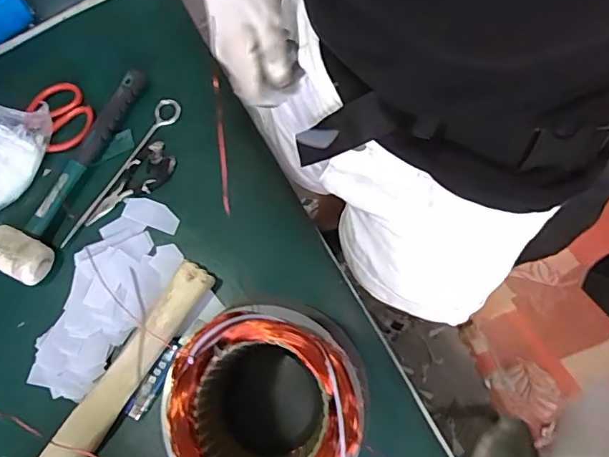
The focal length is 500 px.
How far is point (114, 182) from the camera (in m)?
0.601
